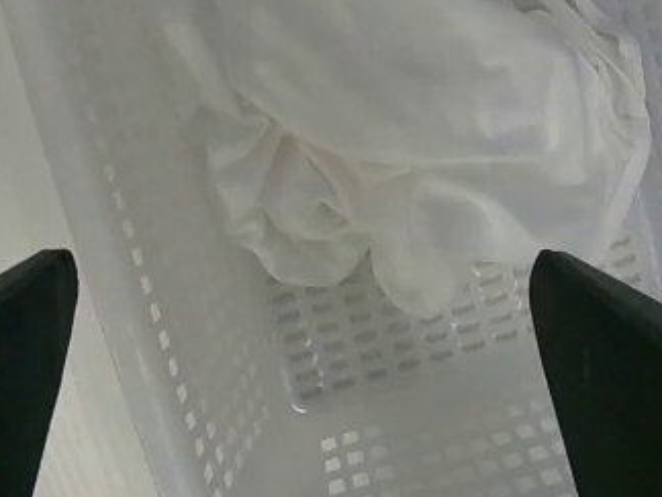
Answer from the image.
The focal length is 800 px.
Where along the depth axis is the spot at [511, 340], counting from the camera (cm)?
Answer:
Approximately 39 cm.
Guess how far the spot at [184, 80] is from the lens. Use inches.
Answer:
Approximately 13 in.
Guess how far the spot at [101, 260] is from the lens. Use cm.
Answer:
Approximately 27 cm.
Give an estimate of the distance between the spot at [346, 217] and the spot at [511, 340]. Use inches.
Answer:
Approximately 4 in.
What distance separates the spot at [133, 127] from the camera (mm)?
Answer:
Approximately 300 mm.
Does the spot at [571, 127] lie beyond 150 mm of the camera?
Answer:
Yes.
